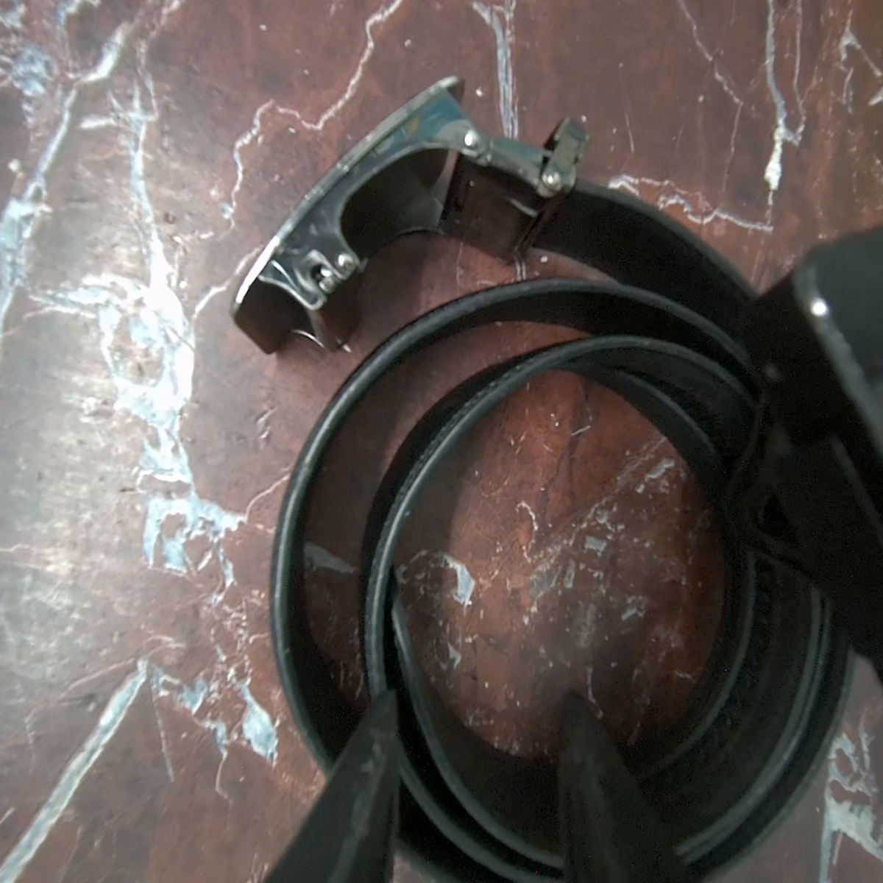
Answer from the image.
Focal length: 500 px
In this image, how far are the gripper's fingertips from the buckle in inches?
4.3 in

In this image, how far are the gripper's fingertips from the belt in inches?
3.3 in

